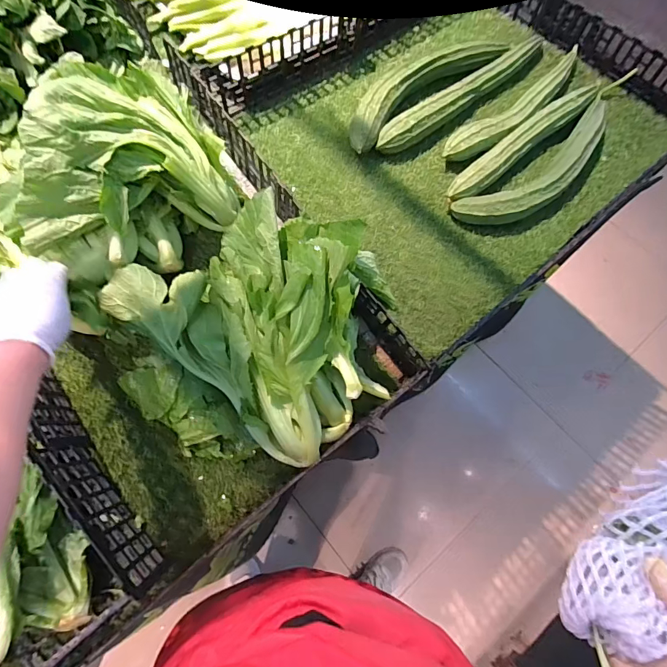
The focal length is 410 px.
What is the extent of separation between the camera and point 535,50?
0.788 m

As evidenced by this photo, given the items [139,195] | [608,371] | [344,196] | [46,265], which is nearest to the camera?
[46,265]

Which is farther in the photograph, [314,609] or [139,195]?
[139,195]

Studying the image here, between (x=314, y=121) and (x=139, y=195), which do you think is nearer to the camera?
(x=139, y=195)

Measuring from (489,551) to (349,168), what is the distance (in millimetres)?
1119

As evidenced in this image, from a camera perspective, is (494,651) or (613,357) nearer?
(494,651)

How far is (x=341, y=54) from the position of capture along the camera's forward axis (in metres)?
0.799

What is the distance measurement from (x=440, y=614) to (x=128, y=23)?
151.5cm

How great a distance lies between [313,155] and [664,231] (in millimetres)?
1348

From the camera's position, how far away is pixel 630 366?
1295 millimetres

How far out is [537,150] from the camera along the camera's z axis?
719 millimetres

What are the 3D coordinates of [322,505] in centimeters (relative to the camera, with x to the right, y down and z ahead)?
(-3.4, 51.3, 123.6)

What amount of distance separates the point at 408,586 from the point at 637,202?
4.856ft

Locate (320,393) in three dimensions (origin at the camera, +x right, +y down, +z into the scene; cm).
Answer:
(-1.7, 8.2, 56.9)

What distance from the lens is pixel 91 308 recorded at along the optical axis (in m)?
0.512

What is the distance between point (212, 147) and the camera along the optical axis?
0.592 meters

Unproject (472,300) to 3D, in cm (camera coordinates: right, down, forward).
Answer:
(21.9, -5.3, 64.9)

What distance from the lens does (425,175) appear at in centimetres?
73.7

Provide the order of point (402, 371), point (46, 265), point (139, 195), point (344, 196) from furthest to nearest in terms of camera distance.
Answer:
point (344, 196), point (402, 371), point (139, 195), point (46, 265)

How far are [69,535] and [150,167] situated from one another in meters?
0.476

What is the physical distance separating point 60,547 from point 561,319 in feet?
4.812

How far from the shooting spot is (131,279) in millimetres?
562

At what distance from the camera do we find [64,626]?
48.6 centimetres
